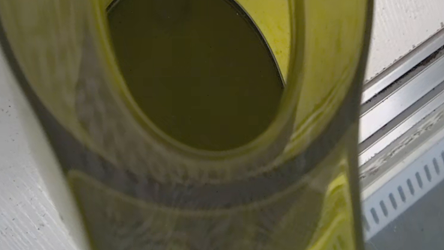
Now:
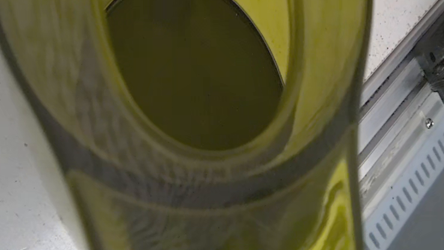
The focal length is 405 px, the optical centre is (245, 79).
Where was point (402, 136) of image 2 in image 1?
out of view
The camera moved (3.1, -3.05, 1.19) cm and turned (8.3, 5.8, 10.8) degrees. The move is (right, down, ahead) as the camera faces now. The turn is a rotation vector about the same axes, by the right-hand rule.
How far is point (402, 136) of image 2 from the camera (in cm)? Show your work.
Same point in image 1: out of view, so can't triangulate
Depth ≈ 39.7 cm
